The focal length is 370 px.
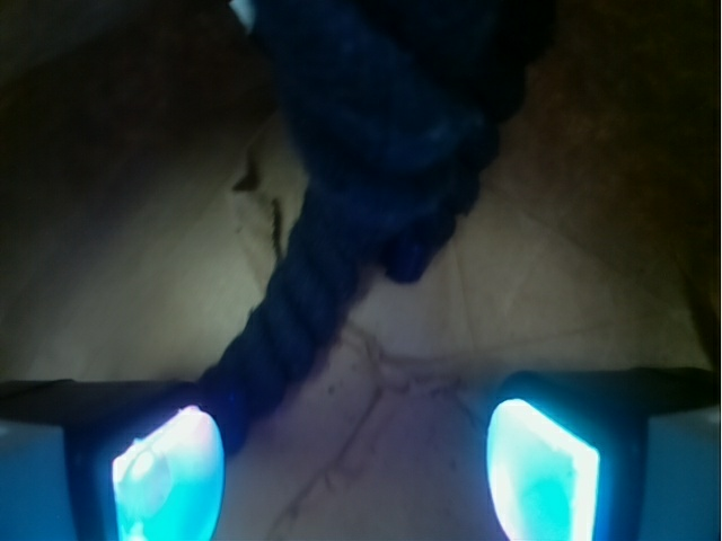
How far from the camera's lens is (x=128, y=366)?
87 millimetres

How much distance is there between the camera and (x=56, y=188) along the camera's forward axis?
0.082 metres

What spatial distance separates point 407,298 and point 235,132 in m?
0.060

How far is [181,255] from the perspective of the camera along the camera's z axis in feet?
0.298

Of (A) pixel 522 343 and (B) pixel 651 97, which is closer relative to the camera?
(B) pixel 651 97

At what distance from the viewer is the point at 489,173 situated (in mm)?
94

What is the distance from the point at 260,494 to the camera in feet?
0.281

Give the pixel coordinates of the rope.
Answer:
(361,180)

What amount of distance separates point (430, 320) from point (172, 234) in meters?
0.067

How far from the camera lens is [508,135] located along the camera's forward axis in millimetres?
90

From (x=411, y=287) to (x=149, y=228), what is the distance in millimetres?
66

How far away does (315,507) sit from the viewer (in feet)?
0.281

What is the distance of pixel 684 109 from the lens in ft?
0.216

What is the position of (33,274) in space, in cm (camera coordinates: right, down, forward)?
(-7.3, 0.0, 8.3)

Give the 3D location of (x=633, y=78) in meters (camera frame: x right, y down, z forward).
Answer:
(0.058, -0.040, 0.068)

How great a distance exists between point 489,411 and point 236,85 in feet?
0.335
